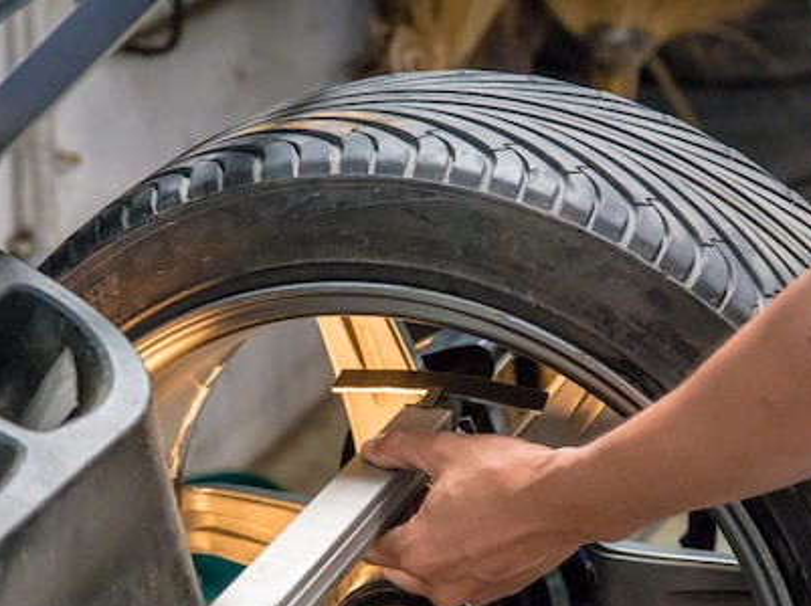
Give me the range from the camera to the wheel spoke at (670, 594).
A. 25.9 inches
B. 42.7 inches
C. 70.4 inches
C

